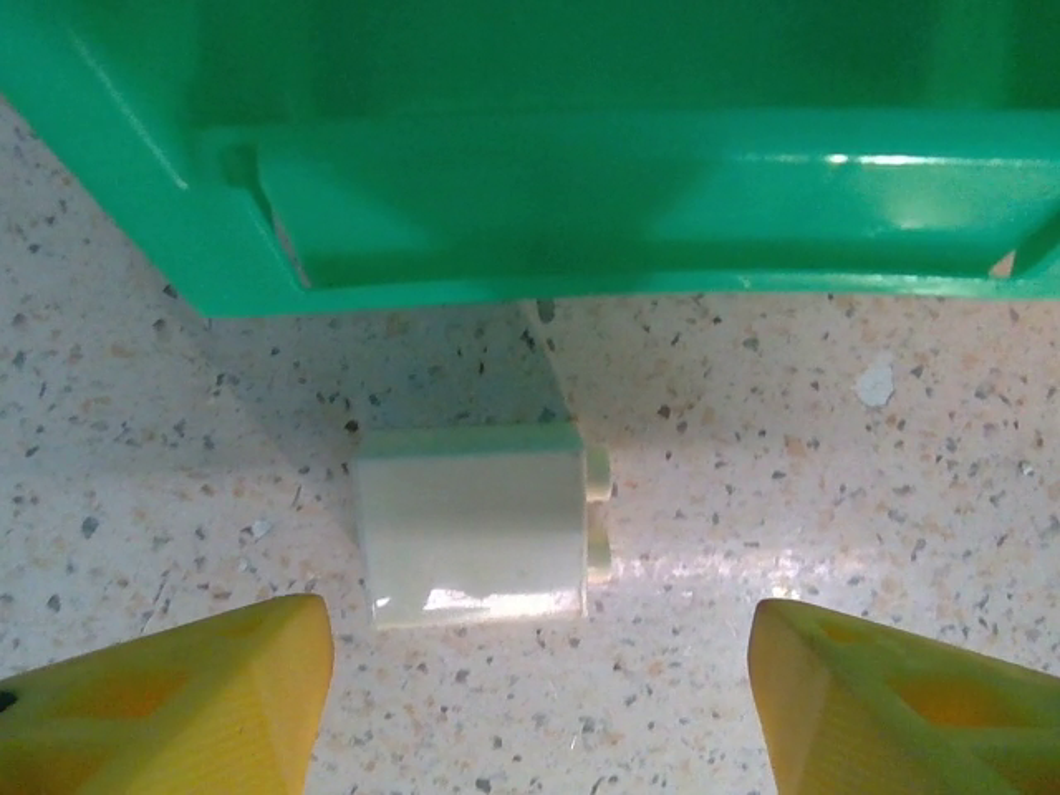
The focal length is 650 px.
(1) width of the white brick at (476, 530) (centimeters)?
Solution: 4.6 cm
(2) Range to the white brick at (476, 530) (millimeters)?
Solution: 108 mm
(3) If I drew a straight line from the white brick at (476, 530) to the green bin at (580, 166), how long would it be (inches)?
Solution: 2.5 in
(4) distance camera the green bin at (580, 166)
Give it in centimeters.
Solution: 6.5 cm
